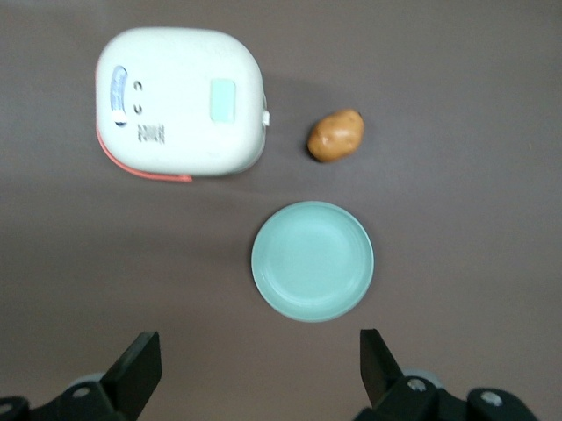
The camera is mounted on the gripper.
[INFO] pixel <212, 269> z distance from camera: 57.1 cm
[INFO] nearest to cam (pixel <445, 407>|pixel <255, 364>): pixel <445, 407>
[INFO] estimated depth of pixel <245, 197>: 56.1 cm
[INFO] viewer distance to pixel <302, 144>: 55.2 cm
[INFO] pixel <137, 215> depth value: 56.5 cm
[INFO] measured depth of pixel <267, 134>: 55.1 cm
